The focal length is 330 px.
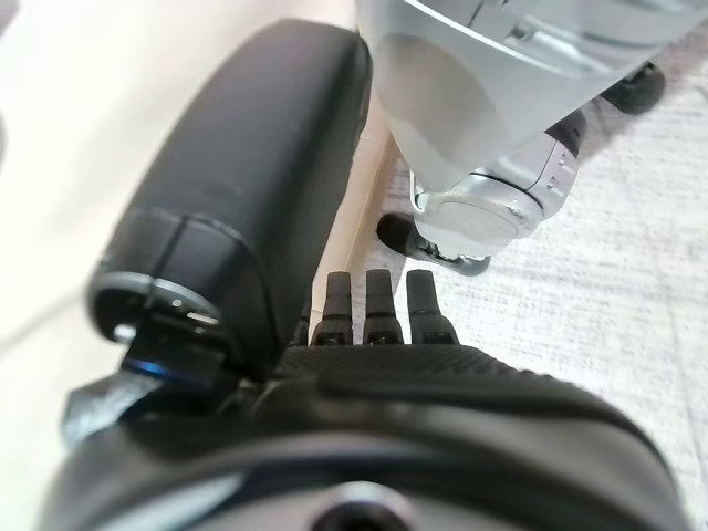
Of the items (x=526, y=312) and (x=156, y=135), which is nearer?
(x=156, y=135)

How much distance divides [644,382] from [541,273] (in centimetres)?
19.2

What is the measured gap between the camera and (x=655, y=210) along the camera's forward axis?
0.48 meters

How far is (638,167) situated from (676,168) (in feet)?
0.15

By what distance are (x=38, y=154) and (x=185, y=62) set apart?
0.553ft

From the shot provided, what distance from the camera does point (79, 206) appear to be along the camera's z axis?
1.074 feet

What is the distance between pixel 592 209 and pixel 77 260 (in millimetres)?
674

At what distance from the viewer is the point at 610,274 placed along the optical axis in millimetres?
484

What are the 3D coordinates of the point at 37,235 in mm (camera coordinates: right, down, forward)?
(-278, -28, 319)

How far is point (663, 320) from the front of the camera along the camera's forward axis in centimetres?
45.6

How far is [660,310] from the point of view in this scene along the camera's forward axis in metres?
0.46

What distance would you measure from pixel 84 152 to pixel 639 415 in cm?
74.8

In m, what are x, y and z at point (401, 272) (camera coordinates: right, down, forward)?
(0.130, 0.015, 0.586)

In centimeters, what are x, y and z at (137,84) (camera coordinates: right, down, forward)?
(-19.1, -18.1, 33.7)

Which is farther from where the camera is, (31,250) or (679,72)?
(679,72)

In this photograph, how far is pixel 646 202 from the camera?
1.585ft

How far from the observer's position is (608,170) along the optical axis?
0.51 metres

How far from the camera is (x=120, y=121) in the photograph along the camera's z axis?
334 mm

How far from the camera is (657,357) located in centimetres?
45.3

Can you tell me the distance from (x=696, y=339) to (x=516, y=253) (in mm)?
248

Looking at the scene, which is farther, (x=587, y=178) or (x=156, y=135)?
(x=587, y=178)
